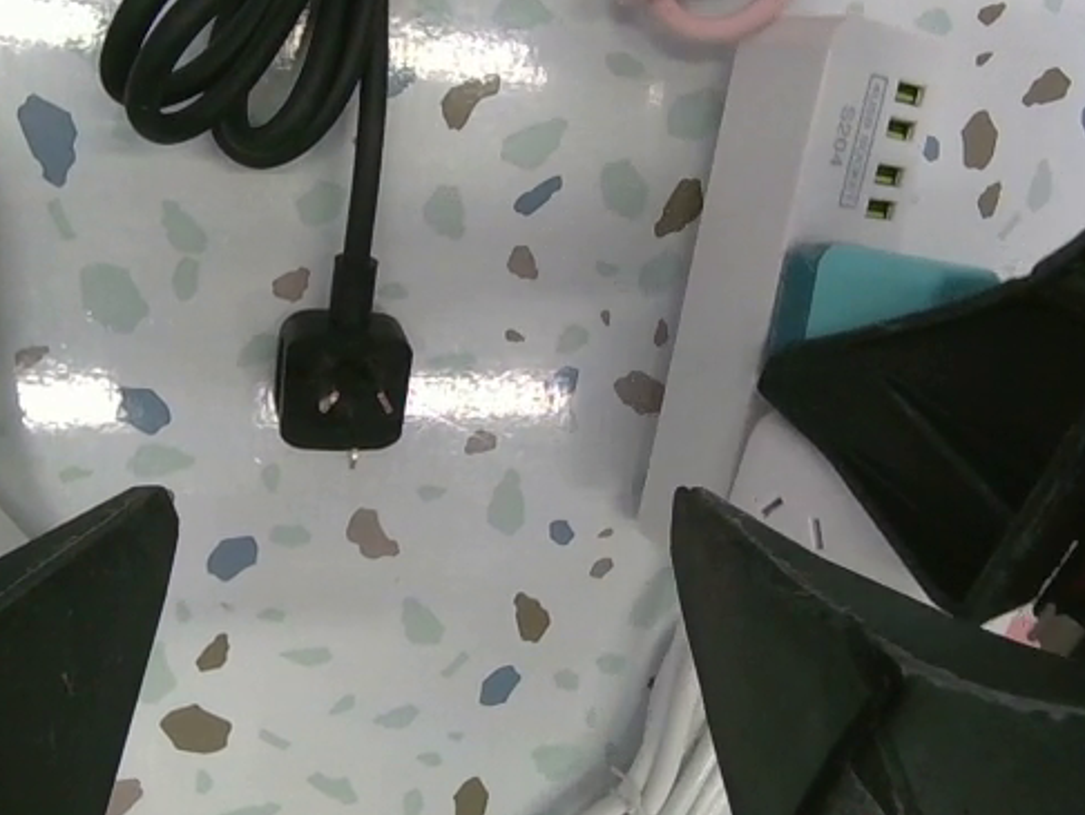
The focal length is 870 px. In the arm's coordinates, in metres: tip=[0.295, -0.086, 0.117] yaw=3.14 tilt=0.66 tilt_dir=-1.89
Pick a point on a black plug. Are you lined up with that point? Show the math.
Black plug: pixel (347, 353)
Spot straight below the gripper: (357, 384)
Error right in the picture ≈ -0.002 m
Error up in the picture ≈ 0.008 m
Picture right, in the arm's axes = (cos(yaw), sin(yaw)) = (cos(3.14), sin(3.14)) = (-1.000, 0.002)
Picture up, in the arm's axes = (-sin(yaw), cos(yaw)) = (-0.002, -1.000)
Move = error right × picture right + error up × picture up = -0.002 × (-1.000, 0.002) + 0.008 × (-0.002, -1.000) = (0.002, -0.008) m
New position = tip + move = (0.295, -0.086) + (0.002, -0.008) = (0.297, -0.094) m
Distance to move = √(0.002² + (-0.008)²) = 0.008 m
Lined up (within 0.02 m)? 0.008 < 0.02, so yes
